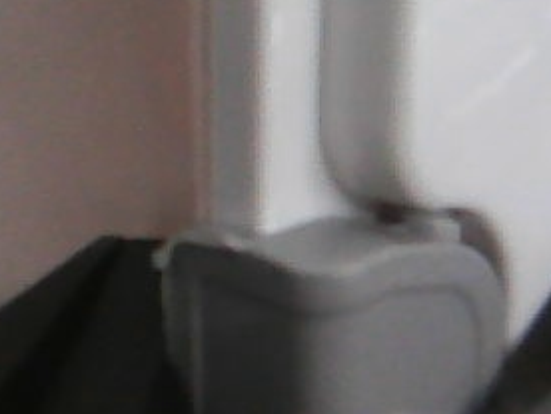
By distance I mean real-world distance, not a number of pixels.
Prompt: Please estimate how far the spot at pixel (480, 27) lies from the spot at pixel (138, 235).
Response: 4.1 cm

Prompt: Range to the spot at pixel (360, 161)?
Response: 9.2 cm

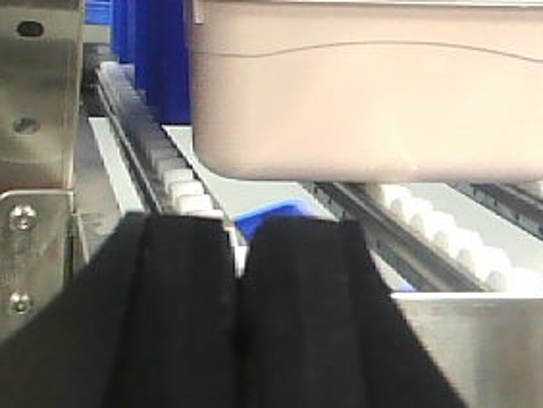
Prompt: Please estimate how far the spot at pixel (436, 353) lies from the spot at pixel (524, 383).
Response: 5.2 cm

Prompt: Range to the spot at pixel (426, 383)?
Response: 8.8 cm

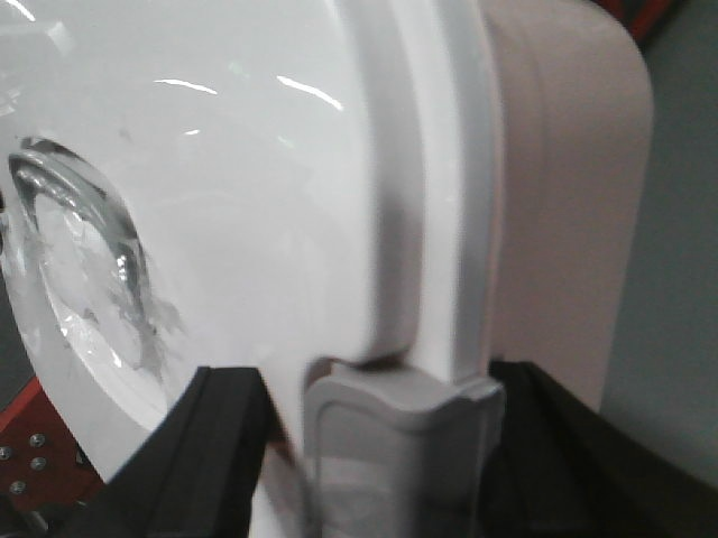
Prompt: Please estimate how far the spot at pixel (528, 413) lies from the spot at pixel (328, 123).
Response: 5.7 cm

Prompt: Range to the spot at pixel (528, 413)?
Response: 9.2 cm

